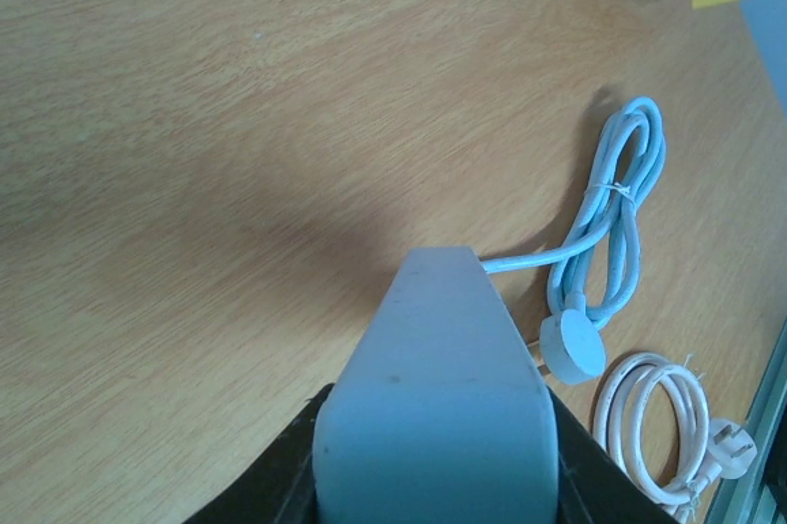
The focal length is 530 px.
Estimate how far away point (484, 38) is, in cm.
31.3
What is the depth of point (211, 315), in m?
0.198
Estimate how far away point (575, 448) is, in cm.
7.2
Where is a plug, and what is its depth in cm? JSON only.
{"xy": [569, 343], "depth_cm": 26.1}
